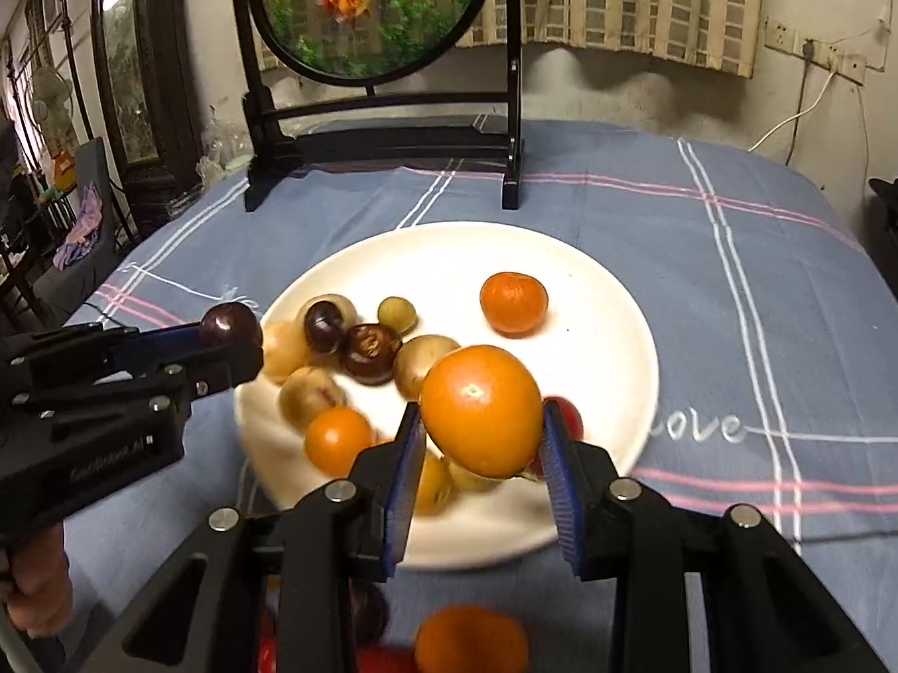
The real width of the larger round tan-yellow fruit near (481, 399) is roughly 32 millimetres.
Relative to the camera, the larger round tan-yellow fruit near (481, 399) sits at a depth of 100 millimetres.
